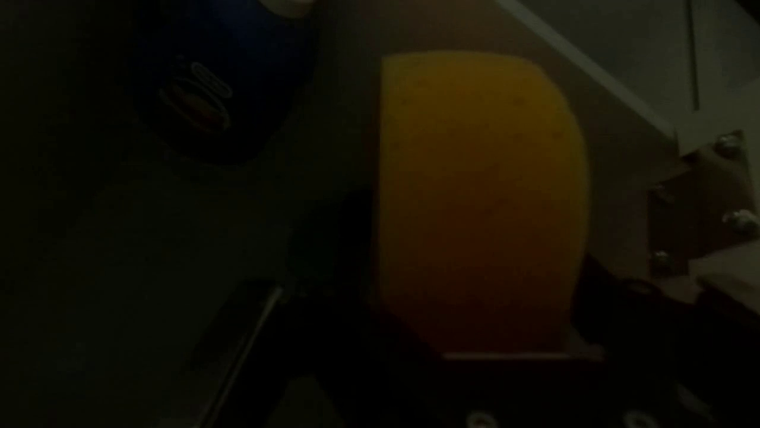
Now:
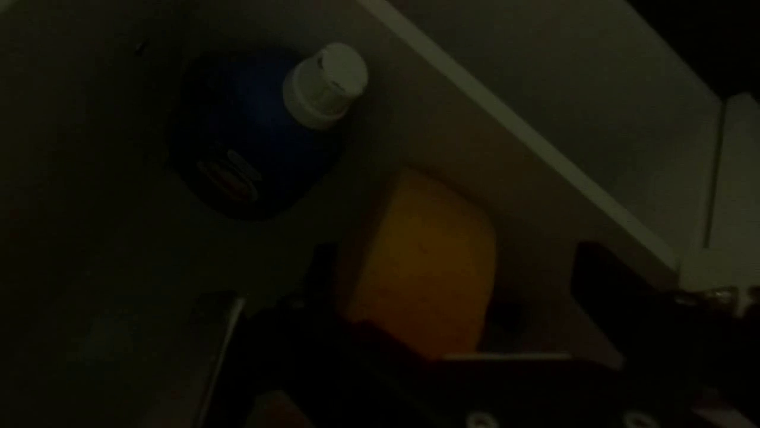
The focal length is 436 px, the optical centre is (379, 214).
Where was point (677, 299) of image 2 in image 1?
on the gripper
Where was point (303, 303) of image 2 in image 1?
on the gripper
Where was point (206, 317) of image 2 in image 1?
on the gripper
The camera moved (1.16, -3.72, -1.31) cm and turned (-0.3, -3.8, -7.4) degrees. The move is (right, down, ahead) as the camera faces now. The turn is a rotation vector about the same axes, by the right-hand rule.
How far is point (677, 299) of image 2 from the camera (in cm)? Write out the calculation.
Match in image 1: it moves with the camera, so can't triangulate
Depth ≈ 11.5 cm
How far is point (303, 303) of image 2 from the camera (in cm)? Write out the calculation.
Match in image 1: it moves with the camera, so can't triangulate
Depth ≈ 11.4 cm
